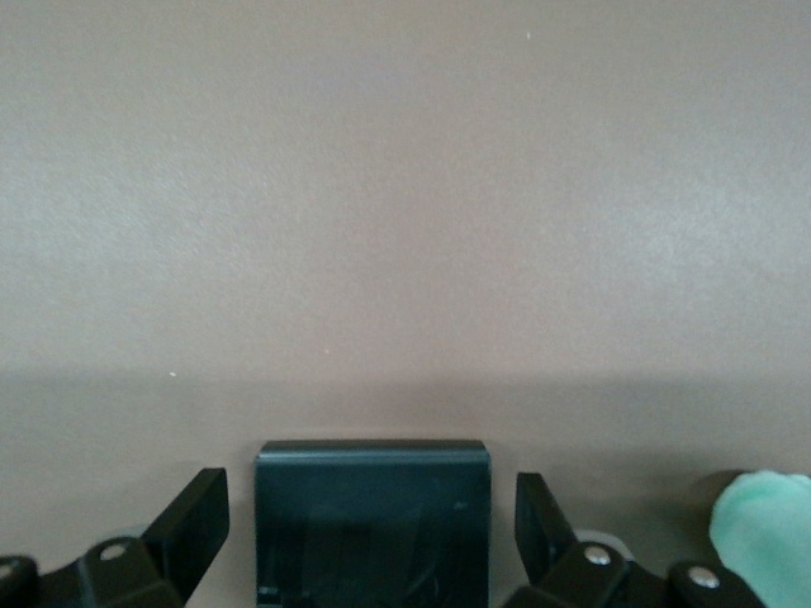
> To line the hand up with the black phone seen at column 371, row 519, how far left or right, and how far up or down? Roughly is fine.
1 mm to the left, 4 mm down
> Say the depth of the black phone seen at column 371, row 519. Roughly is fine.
150 mm
